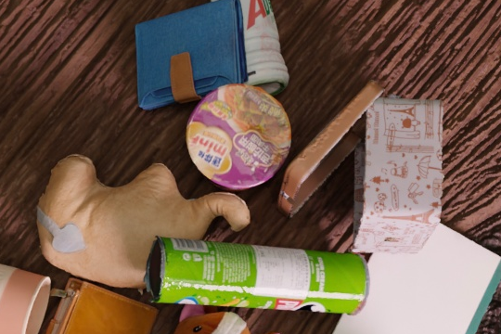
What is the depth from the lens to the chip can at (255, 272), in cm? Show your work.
Edges: (146, 269), (368, 283)
Actual size parallel to the image plane ≈ 23.7 cm
Size in the image = sqrt((368 - 146)^2 + (283 - 269)^2) = 222 px
Focal length ≈ 850 px
Distance from the camera = focal length * actual size / size in the image = 850 * 23.7 / 222 = 90.7 cm
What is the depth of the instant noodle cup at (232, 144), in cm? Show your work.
Edges: (238, 84), (238, 191)
Actual size parallel to the image plane ≈ 11.8 cm
Size in the image = 191 - 84 = 107 px
Distance from the camera = focal length * actual size / size in the image = 850 * 11.8 / 107 = 93.7 cm
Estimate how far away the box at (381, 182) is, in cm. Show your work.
Edges: (371, 81), (371, 252)
Actual size parallel to the image plane ≈ 18.1 cm
Size in the image = 252 - 81 = 171 px
Distance from the camera = focal length * actual size / size in the image = 850 * 18.1 / 171 = 90.0 cm
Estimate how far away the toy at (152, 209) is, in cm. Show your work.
Edges: (37, 203), (247, 225)
Actual size parallel to the image plane ≈ 23.0 cm
Size in the image = sqrt((247 - 37)^2 + (225 - 203)^2) = 211 px
Distance from the camera = focal length * actual size / size in the image = 850 * 23.0 / 211 = 92.7 cm
